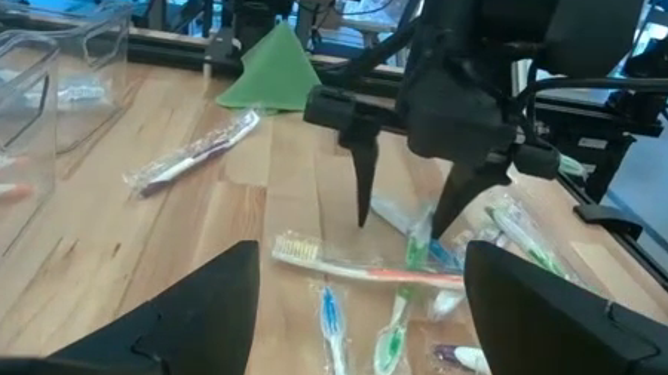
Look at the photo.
Considering only the image, should the green toothbrush at <391, 338> be slid left or right to align with the gripper?
Answer: left
would the gripper's fingertips end up beyond the blue toothbrush at <331, 319> after going 9 cm forward? (Y/N)
Answer: N
Which vertical direction in the frame moves the gripper away from the green toothbrush at <391, 338>?
Answer: up
Should the gripper move down or up in the image if it needs to close in on the blue toothbrush at <331, 319>?
Answer: down
